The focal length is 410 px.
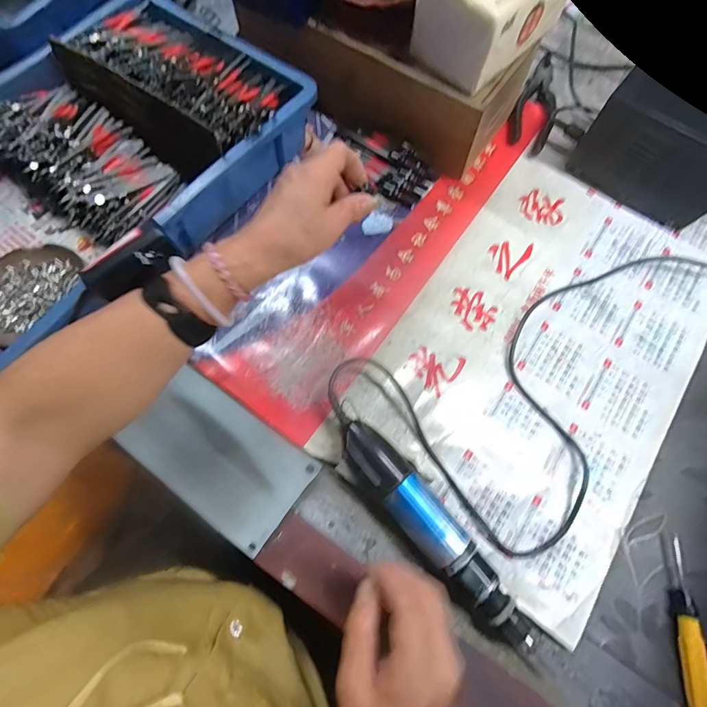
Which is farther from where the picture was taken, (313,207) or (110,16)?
(110,16)

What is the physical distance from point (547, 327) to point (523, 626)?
0.902 ft

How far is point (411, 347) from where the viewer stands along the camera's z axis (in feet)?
1.382

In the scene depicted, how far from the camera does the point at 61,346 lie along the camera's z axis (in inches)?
10.90

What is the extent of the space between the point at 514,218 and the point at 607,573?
0.371m

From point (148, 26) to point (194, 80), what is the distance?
0.551 feet

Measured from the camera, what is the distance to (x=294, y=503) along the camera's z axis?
1.181 feet

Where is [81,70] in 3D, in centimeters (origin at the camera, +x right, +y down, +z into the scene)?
(-29.8, -31.0, 44.8)

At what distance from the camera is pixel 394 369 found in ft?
1.349

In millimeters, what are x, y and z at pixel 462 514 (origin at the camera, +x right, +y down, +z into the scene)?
(98, 144, 365)

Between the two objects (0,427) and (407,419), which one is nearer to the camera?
(0,427)

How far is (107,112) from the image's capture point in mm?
458

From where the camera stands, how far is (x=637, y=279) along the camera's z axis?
0.454m

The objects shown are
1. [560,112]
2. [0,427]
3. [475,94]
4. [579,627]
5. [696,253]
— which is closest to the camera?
[0,427]

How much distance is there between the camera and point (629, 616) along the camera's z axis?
1.110 feet

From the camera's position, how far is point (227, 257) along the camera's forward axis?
300 mm

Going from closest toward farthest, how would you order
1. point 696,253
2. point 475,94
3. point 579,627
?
point 579,627, point 475,94, point 696,253

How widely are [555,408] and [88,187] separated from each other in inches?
20.67

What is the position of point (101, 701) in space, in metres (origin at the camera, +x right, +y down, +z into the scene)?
(-0.128, 0.177, 0.207)

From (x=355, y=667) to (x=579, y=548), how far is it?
0.222 m

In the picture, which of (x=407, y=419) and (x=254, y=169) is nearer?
(x=407, y=419)

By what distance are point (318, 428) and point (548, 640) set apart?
25.7 cm

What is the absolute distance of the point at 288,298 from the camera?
438 millimetres
